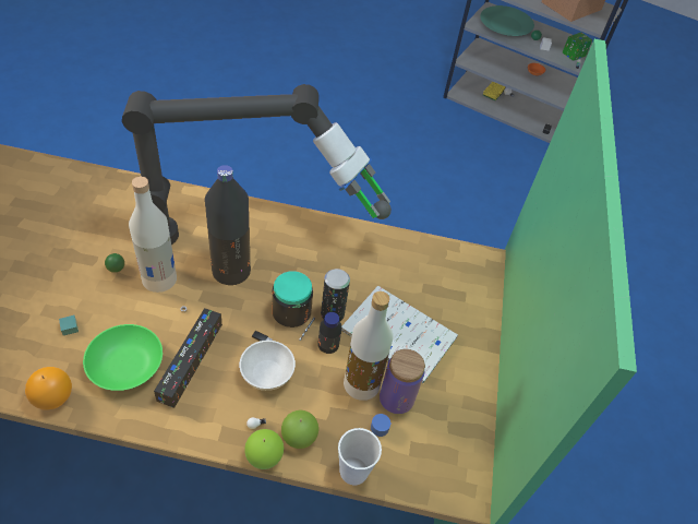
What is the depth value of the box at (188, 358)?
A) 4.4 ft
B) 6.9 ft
A) 4.4 ft
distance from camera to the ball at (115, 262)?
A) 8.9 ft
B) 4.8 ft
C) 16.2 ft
B) 4.8 ft
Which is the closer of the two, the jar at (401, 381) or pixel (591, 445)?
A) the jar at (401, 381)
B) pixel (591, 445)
A) the jar at (401, 381)
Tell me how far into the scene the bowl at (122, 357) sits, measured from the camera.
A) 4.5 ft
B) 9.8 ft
A) 4.5 ft
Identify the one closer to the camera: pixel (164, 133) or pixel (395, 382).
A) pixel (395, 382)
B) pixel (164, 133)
A) pixel (395, 382)
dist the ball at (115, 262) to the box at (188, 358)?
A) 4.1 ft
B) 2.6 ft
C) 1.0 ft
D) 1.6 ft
C) 1.0 ft
